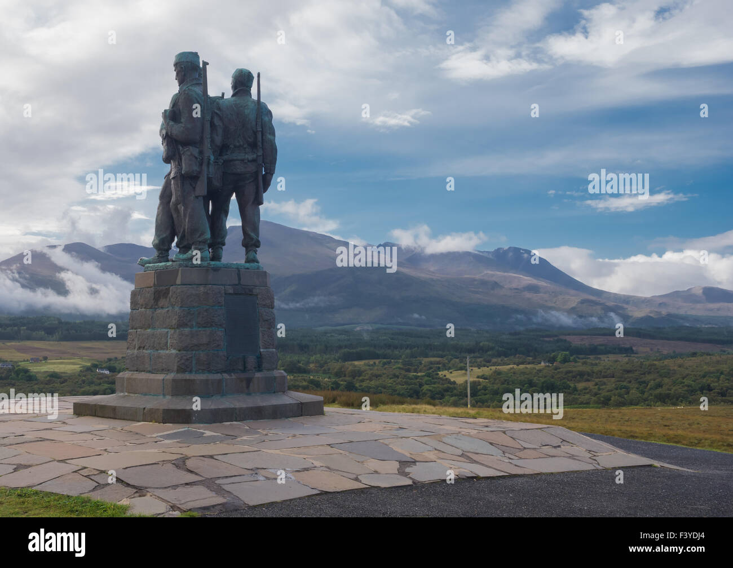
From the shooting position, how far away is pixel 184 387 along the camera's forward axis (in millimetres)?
10406

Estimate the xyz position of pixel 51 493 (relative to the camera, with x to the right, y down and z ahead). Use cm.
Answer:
(-287, 191, 589)

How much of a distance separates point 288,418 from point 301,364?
47449 millimetres

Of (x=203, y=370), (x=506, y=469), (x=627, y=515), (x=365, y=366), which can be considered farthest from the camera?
(x=365, y=366)

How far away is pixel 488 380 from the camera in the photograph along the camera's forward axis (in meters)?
54.8

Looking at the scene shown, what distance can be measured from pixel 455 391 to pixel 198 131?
95.3 feet

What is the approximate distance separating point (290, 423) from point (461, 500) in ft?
14.6

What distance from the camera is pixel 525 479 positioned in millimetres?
7383

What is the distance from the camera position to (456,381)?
47.1 metres

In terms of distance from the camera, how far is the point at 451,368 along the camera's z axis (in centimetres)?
7019

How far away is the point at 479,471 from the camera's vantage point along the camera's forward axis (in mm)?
7492

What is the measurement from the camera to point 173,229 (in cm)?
1247

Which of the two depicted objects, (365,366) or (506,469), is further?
(365,366)

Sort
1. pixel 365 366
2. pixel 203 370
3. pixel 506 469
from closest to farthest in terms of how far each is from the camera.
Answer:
pixel 506 469
pixel 203 370
pixel 365 366

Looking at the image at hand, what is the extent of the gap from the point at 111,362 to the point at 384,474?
29647 mm

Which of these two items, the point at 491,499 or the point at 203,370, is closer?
the point at 491,499

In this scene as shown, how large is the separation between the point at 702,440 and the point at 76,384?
58.3ft

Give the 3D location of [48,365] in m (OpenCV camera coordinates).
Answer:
(-18.05, 4.66, 36.72)

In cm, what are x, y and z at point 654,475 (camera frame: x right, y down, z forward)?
(352, 235, 790)

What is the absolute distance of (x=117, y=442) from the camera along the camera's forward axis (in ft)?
27.1

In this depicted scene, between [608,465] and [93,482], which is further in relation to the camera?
[608,465]

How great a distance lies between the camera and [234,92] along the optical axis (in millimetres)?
12203

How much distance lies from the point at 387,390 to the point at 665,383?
24165 millimetres
